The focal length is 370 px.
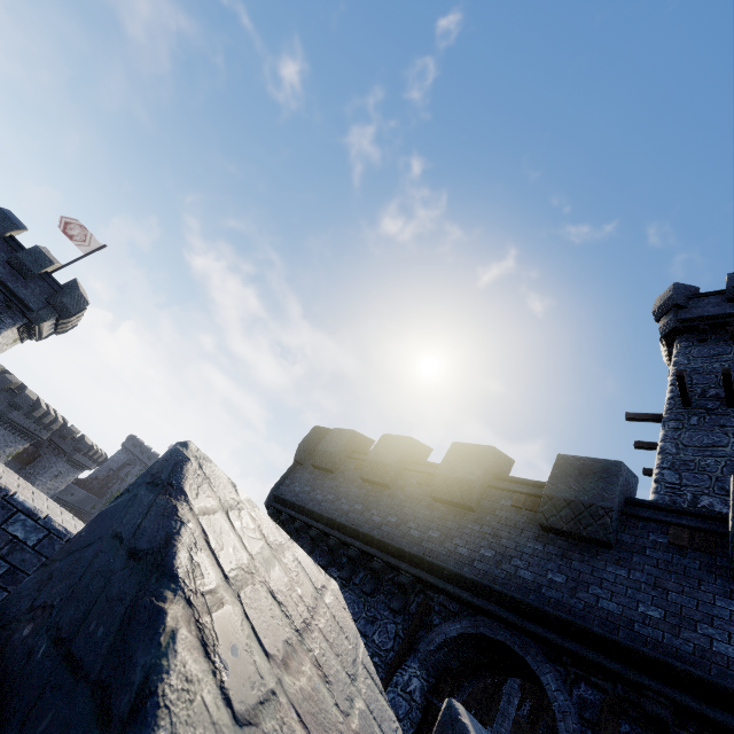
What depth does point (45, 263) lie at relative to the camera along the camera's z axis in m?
22.6

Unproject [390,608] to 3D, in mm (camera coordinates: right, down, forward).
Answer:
(566, 5812, 8836)

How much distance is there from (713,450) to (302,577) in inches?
635

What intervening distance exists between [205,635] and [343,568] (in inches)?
440

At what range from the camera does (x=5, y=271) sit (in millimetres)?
21781

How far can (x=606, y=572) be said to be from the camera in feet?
22.5

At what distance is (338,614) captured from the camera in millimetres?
1872

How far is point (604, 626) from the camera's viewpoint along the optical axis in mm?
6270

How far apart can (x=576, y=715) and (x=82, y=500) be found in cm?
8917

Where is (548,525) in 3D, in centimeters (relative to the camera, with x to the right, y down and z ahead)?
(388, 339, 784)

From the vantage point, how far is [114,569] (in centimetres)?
106

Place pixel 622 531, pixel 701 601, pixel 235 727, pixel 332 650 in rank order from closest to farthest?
pixel 235 727
pixel 332 650
pixel 701 601
pixel 622 531

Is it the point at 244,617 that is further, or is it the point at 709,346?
the point at 709,346

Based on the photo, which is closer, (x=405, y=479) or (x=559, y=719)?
(x=559, y=719)

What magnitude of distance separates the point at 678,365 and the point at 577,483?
12092 millimetres

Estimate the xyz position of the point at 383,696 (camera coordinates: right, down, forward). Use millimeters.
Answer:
(73, 1448, 1611)

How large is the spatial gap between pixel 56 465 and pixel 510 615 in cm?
6971

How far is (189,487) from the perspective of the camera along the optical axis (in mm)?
1364

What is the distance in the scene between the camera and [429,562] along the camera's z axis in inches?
349

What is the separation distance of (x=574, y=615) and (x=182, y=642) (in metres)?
8.13

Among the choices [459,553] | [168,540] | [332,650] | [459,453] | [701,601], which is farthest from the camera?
[459,453]

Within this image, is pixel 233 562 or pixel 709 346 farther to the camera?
pixel 709 346

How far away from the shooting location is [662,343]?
1948 cm
